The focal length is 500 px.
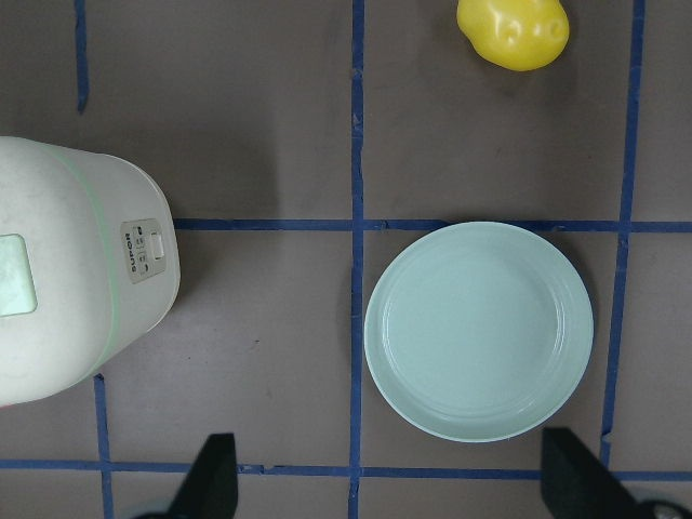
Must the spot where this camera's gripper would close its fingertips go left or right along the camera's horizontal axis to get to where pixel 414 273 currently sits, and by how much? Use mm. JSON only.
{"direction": "right", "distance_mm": 45}

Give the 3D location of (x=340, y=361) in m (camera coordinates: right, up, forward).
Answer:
(-0.012, -0.101, 0.477)

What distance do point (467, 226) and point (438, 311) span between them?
8.4 cm

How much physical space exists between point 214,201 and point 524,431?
0.367 m

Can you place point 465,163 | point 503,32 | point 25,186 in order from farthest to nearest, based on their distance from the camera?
point 465,163 > point 503,32 > point 25,186

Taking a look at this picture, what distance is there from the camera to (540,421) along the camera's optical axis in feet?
1.492

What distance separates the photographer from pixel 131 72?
1.460 ft

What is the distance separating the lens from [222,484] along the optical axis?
130 millimetres

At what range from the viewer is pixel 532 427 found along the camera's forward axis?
0.456m

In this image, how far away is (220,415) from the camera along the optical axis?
19.19 inches

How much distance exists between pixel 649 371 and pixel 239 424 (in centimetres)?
39.5

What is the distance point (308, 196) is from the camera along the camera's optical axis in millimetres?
456

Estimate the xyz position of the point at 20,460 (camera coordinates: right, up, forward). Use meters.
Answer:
(-0.334, -0.205, 0.499)

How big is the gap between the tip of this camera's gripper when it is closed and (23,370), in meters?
0.242

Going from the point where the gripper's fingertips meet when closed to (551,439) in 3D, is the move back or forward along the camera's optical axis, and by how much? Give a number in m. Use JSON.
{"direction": "back", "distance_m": 0.020}

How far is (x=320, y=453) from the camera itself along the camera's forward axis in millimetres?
490

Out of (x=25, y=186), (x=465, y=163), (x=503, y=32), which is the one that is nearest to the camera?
(x=25, y=186)

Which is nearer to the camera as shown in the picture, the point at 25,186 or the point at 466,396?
the point at 25,186

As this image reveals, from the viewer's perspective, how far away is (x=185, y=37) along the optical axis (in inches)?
17.31

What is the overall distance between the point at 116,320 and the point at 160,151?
0.630 feet

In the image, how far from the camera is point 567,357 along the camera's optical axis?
1.498 feet

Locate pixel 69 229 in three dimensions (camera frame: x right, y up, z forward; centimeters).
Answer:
(-16.3, 1.5, 28.8)

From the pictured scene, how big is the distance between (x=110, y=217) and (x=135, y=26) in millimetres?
216

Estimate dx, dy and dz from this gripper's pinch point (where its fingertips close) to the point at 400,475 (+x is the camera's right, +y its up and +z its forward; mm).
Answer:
(37, -155, 332)

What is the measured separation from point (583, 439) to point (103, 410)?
468 millimetres

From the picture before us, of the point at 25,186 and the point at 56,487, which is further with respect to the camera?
the point at 56,487
